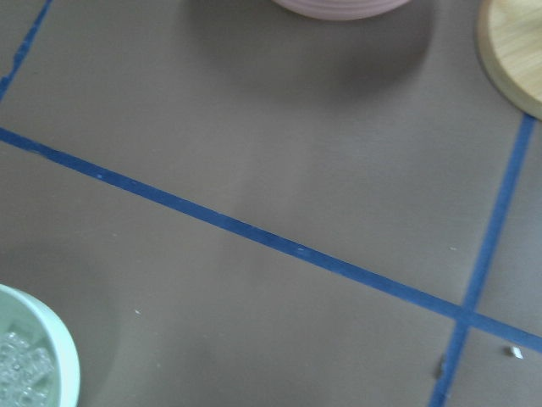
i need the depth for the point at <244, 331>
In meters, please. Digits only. 0.284
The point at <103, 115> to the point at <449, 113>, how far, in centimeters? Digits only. 27.7
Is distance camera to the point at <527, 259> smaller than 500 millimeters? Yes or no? yes
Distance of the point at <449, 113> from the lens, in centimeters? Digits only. 30.9
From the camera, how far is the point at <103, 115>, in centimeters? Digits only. 31.8
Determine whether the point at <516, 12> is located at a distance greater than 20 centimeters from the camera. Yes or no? yes
